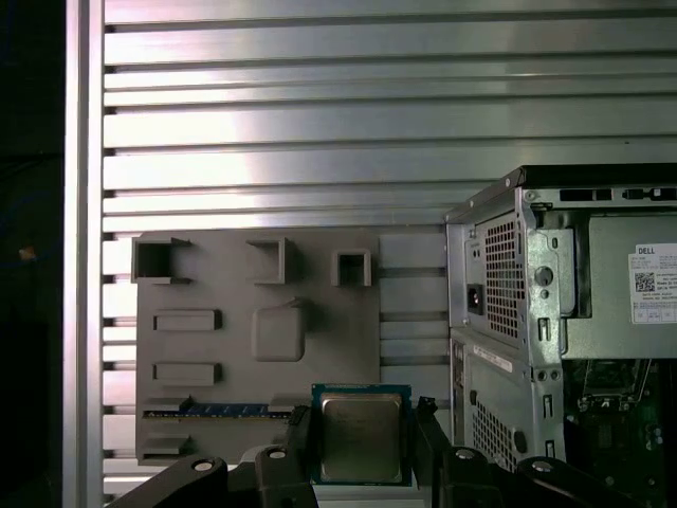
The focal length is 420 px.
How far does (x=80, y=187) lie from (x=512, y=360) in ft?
1.30

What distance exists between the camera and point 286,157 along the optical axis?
0.39 metres

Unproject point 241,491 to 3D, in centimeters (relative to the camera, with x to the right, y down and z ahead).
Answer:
(-2.4, 5.7, 10.3)

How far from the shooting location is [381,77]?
39.1 cm

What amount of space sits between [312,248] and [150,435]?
0.731 ft

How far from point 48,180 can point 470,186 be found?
134.8 cm

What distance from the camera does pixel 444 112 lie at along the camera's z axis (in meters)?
0.39

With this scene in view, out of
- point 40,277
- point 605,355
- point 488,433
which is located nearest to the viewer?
point 605,355

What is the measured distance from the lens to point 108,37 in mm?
399

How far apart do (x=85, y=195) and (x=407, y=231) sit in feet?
1.01

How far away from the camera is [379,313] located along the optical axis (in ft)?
1.25

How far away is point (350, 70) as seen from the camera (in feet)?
1.29

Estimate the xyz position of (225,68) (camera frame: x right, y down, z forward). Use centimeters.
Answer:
(-10.5, -18.2, 39.5)

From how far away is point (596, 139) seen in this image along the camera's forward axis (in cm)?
38.5

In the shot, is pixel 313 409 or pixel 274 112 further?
pixel 274 112

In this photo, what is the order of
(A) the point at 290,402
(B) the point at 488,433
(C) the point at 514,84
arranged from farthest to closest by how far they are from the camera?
(C) the point at 514,84
(A) the point at 290,402
(B) the point at 488,433

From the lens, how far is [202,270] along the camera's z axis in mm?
380

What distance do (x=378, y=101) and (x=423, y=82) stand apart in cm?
4.6

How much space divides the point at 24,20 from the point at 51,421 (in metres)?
1.24

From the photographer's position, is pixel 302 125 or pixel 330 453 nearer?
pixel 330 453

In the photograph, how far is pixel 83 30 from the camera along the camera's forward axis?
40.1 centimetres

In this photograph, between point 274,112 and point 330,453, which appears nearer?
point 330,453

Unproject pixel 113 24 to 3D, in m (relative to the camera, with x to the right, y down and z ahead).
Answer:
(-0.216, -0.227, 0.401)
